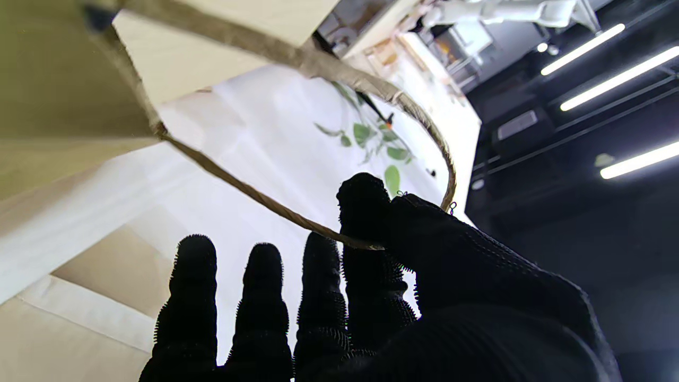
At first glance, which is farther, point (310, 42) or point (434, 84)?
point (434, 84)

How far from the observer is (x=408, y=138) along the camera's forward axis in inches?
42.64

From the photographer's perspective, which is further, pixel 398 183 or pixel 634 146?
pixel 634 146

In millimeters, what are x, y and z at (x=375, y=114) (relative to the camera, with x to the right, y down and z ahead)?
(160, -275, 1015)

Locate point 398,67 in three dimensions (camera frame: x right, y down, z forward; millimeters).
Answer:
(413, -752, 1729)

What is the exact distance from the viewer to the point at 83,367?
12.63 inches

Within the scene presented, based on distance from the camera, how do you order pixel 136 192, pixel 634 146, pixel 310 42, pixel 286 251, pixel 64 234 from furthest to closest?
1. pixel 634 146
2. pixel 310 42
3. pixel 286 251
4. pixel 136 192
5. pixel 64 234

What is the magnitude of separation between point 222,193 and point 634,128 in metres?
3.70

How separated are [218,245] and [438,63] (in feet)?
7.55

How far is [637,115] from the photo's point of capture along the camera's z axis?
261.0 centimetres

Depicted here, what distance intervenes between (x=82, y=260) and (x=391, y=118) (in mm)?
959

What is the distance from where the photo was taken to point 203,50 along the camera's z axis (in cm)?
47.1

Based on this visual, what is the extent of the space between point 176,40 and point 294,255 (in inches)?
15.93

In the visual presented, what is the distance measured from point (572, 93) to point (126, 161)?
3.87 metres

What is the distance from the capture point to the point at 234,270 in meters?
0.49

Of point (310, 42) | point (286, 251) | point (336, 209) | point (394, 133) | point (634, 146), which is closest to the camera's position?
point (286, 251)

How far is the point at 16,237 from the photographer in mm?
330

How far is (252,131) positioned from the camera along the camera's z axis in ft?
2.13

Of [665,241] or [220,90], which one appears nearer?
[220,90]

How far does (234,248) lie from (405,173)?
0.65m

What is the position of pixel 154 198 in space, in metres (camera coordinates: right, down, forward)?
(-0.275, 0.009, 0.454)

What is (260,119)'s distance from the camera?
2.227ft

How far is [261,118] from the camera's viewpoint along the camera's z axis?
2.248 feet
